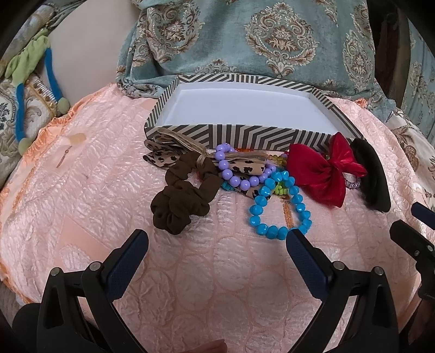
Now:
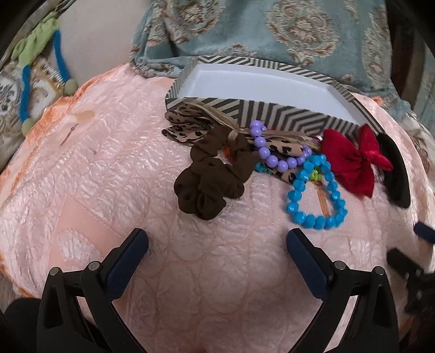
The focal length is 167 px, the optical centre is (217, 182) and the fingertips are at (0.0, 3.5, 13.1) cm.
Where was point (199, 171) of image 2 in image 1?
[169, 194]
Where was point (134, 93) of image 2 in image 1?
[119, 117]
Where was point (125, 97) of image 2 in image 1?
[112, 121]
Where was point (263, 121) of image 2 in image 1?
[231, 142]
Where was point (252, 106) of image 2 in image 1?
[221, 129]
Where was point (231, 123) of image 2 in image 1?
[198, 148]
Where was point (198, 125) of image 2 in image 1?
[172, 151]
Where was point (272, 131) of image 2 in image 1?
[237, 153]
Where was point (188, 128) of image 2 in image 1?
[165, 153]
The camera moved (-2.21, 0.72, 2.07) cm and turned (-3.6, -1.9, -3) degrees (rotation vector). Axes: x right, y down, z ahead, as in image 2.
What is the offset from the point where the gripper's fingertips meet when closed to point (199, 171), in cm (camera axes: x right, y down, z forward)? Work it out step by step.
Same point in image 1: (169, 194)
Lens distortion: small
With the camera's turn undone = (169, 194) rotated by (3.6, 1.9, 3) degrees = (175, 181)
Parallax in x = 175 - 199 = -24 px
Pixels from centre = 175 - 217 = -42 px
Depth = (focal length * move right - pixels from centre * move ahead) / parallax = (167 * (-2.21) - (-42) * 2.07) / (-24) = (-369.07 - (-86.94)) / (-24) = -282.13 / (-24) = 11.8 cm
Right of the camera = (x - centre x) * depth / focal length = (199 - 217) * 11.8 / 167 = -1.3 cm
Down from the camera = (y - centre y) * depth / focal length = (171 - 182) * 11.8 / 167 = -0.8 cm
Offset = (right, down, depth) - fingertips = (-1.3, -0.8, 11.8) - (0.0, 3.5, 13.1) = (-1.3, -4.3, -1.3) cm
Between the fingers? no
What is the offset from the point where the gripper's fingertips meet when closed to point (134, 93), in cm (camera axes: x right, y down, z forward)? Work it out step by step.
Same point in image 1: (119, 117)
Lens distortion: too large to triangulate
Estimated depth ~ 21.7 cm
Right of the camera ~ -13.4 cm
Down from the camera ~ -14.4 cm
Offset = (right, down, depth) - fingertips = (-13.4, -14.4, 21.7) - (0.0, 3.5, 13.1) = (-13.4, -17.9, 8.6) cm
Between the fingers? no
